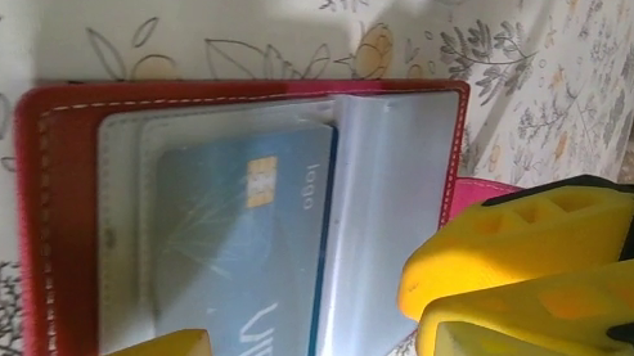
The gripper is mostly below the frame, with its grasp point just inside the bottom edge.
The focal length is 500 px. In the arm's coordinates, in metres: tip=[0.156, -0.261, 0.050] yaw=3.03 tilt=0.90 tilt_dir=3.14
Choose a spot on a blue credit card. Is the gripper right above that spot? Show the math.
Blue credit card: pixel (239, 243)
Spot straight below the gripper: (225, 296)
Offset right in the picture ~ 0.006 m
Offset up in the picture ~ 0.012 m
Picture right, in the arm's axes = (cos(yaw), sin(yaw)) = (cos(3.03), sin(3.03)) = (-0.994, 0.111)
Picture up, in the arm's axes = (-sin(yaw), cos(yaw)) = (-0.111, -0.994)
Move = offset right * picture right + offset up * picture up = 0.006 * (-0.994, 0.111) + 0.012 * (-0.111, -0.994) = (-0.007, -0.011) m
New position = tip + move = (0.156, -0.261) + (-0.007, -0.011) = (0.149, -0.272) m
Length of the move = sqrt((-0.007)**2 + (-0.011)**2) = 0.013 m
Lined up (within 0.02 m)? 0.013 < 0.02, so yes
